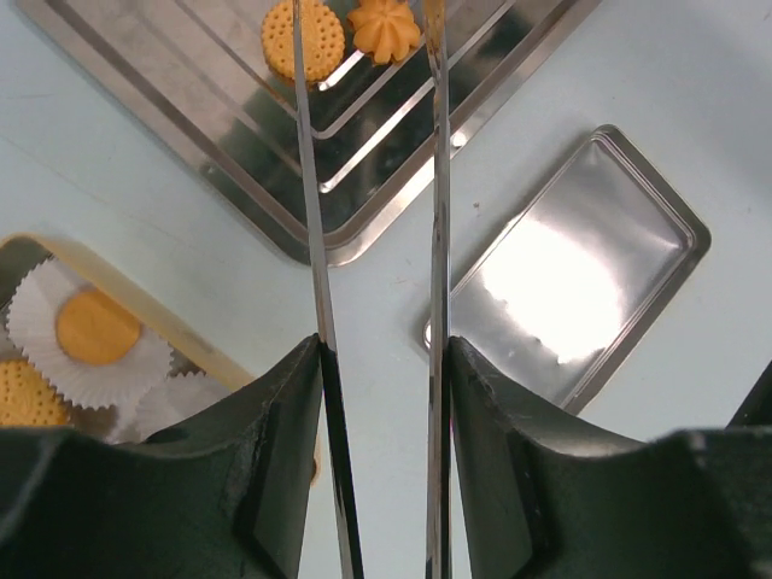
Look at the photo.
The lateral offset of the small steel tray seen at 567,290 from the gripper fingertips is 122 millimetres right.
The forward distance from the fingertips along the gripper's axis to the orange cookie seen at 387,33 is 221 millimetres.
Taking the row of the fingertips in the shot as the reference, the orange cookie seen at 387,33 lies above it.
